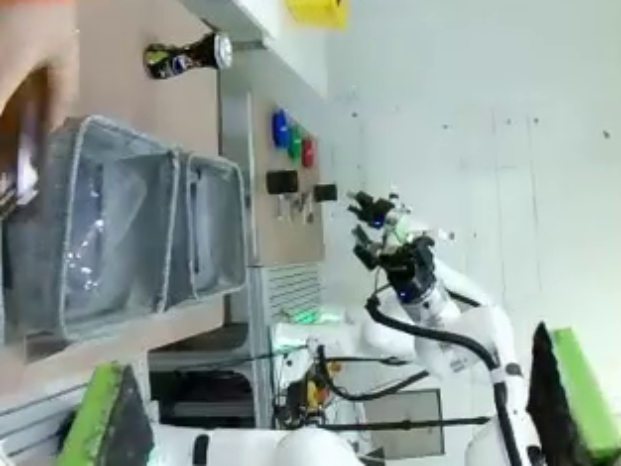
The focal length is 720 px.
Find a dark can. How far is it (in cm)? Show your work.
Pixel: (211, 54)
Edges: (145, 62), (231, 49)
Size in the image = √((231 − 145)² + (62 − 49)²) = 87 px
Physical size ≈ 13.8 cm
Depth = focal length × physical size / size in the image = 720 × 13.8 / 87 = 114.2 cm
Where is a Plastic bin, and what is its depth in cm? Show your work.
Pixel: (211, 252)
Edges: (206, 297), (220, 159)
Size in the image = √((220 − 206)² + (297 − 159)²) = 139 px
Physical size ≈ 24.7 cm
Depth = focal length × physical size / size in the image = 720 × 24.7 / 139 = 127.9 cm
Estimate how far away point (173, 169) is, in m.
0.92
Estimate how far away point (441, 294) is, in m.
1.31
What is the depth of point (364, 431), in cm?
280.8
